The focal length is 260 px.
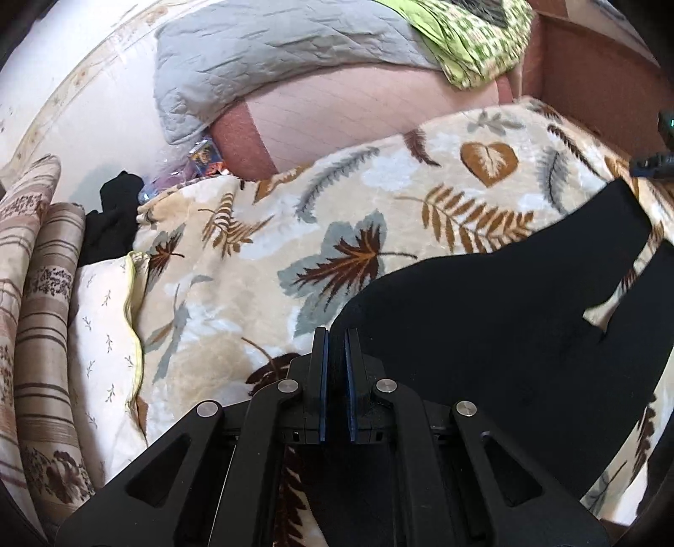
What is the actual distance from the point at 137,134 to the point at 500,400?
3.093 ft

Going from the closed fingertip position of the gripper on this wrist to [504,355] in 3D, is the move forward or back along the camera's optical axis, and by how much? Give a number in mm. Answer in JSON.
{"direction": "forward", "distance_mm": 21}

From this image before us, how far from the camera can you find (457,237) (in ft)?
0.88

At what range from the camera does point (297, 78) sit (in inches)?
15.64

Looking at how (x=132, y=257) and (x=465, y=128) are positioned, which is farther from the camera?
(x=465, y=128)

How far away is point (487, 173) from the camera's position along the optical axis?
12.79 inches

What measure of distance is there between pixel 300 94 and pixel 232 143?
166 millimetres

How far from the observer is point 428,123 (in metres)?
0.48

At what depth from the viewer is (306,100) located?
42.1 cm

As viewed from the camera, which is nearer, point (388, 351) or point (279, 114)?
point (388, 351)

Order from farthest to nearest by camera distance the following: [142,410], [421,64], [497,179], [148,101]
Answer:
[148,101] > [421,64] > [497,179] > [142,410]

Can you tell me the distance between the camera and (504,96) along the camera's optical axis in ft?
1.52

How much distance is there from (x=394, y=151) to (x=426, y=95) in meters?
0.20

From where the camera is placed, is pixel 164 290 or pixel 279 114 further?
pixel 279 114

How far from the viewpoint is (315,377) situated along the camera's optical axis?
84 mm

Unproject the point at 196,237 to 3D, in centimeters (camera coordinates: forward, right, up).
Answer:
(38.6, -22.7, 6.3)

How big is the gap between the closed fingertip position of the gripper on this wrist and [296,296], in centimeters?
14.7

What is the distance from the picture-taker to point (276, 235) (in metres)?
0.34

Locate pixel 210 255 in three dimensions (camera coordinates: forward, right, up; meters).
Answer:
(0.310, -0.158, 0.027)

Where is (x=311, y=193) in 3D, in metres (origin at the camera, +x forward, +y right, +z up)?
(0.385, -0.033, 0.126)

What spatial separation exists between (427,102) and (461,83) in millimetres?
100

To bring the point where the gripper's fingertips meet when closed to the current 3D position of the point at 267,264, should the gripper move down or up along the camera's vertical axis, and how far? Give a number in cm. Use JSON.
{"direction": "up", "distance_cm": 4.9}

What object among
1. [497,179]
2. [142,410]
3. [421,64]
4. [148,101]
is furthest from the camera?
[148,101]

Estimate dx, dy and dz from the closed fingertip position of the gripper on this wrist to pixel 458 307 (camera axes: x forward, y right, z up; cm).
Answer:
(4.6, 9.3, 1.1)

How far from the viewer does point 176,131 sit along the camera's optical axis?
37.2cm

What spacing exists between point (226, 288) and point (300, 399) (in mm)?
243
